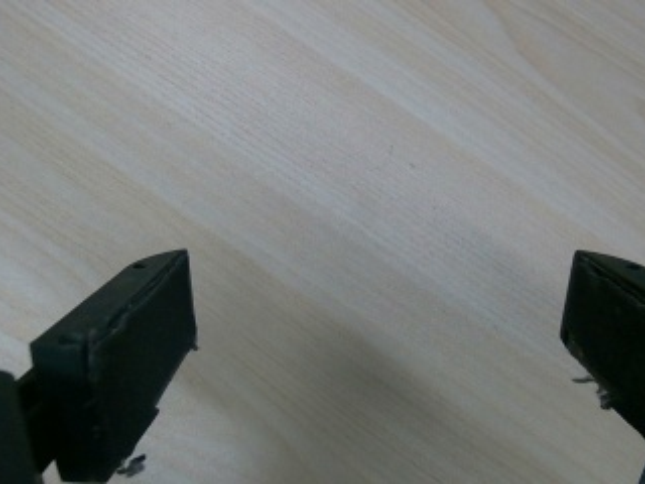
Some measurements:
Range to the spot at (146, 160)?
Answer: 6.1 in
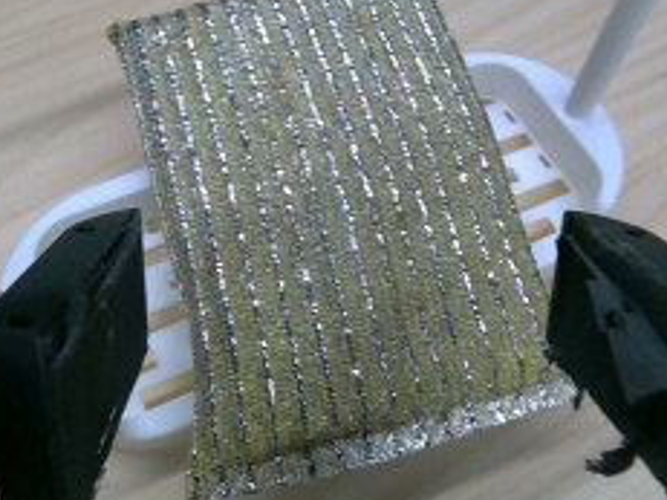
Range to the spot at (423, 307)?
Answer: 5.6 in
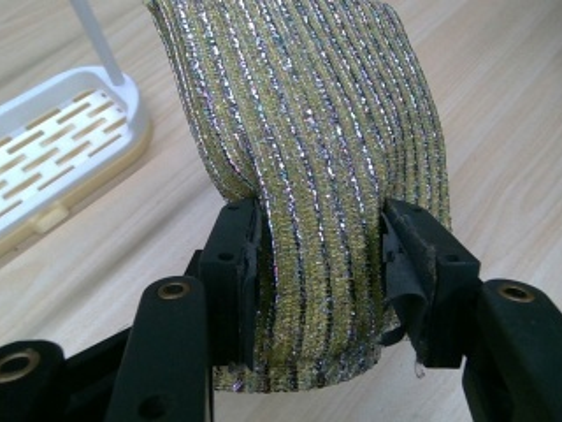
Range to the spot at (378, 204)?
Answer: 3.8 in
